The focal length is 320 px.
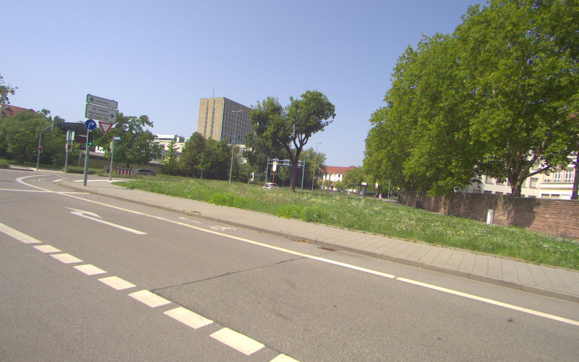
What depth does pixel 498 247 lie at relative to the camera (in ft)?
32.4

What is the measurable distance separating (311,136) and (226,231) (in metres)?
24.5

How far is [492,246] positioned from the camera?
9644 millimetres

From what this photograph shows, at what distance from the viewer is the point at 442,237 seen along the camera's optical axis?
11.1 metres

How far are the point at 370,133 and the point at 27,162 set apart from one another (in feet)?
192

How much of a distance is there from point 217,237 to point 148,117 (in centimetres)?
6357

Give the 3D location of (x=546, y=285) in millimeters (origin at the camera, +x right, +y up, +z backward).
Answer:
(5515, -2166, -6653)

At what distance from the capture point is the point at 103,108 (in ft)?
63.1

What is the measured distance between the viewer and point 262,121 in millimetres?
32252

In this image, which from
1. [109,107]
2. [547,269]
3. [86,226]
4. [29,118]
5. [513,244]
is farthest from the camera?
[29,118]

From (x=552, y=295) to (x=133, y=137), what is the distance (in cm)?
6702

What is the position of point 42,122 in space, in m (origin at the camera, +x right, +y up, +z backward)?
(-36.55, 8.38, -47.39)

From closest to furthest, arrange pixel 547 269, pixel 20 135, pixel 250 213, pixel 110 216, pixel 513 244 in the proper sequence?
pixel 547 269 → pixel 110 216 → pixel 513 244 → pixel 250 213 → pixel 20 135

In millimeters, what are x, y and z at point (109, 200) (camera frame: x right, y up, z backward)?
(-8082, -862, -14249)

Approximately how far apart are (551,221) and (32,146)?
59.1m

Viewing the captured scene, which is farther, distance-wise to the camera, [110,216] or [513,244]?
[513,244]

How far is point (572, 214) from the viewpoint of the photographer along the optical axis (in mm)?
18444

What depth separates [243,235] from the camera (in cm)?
927

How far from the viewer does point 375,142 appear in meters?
46.5

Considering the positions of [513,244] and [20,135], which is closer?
[513,244]

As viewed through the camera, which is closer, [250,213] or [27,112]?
[250,213]

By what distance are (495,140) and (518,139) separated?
5.70ft

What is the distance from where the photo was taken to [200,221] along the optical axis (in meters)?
11.1
